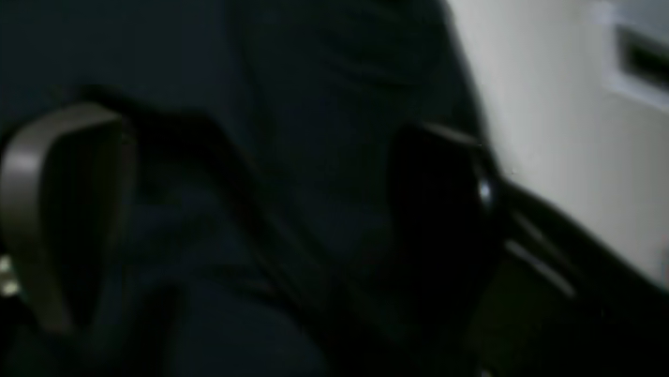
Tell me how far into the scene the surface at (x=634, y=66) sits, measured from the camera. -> 42.2 centimetres
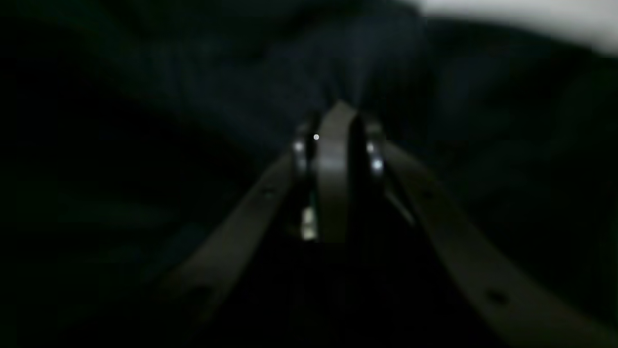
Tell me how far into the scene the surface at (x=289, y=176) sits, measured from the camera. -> 9.4 centimetres
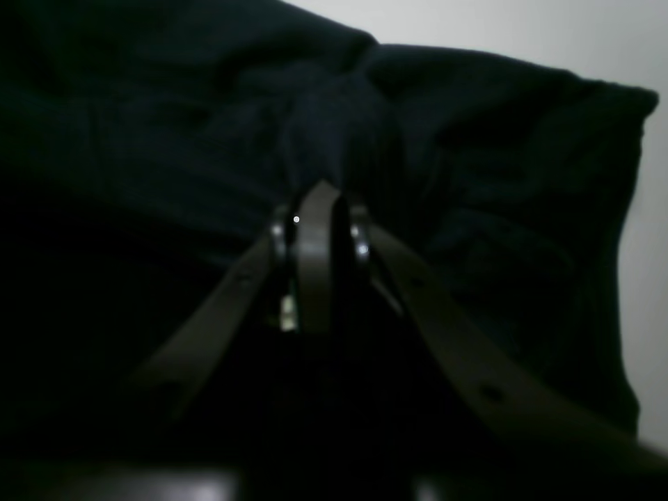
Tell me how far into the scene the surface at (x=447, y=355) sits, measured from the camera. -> 6.4 centimetres
